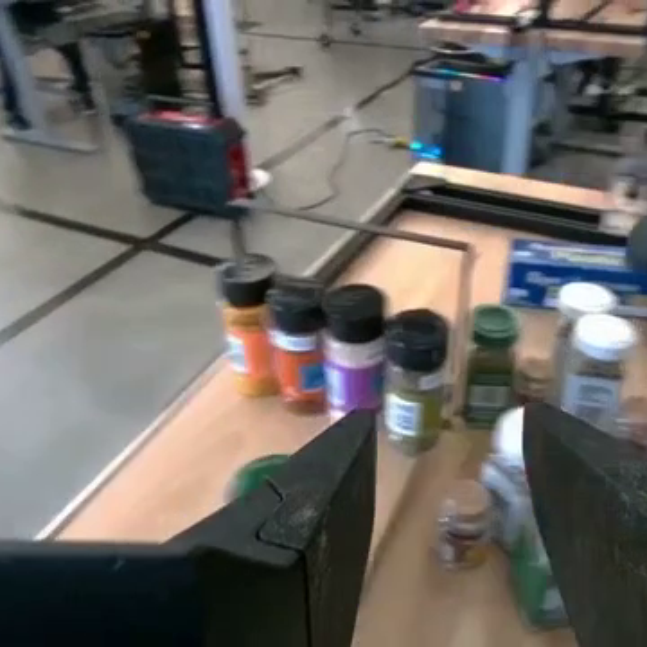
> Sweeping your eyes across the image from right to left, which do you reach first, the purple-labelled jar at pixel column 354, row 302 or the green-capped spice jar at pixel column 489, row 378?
the green-capped spice jar
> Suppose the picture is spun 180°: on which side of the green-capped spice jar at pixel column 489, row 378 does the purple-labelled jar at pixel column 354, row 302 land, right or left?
right
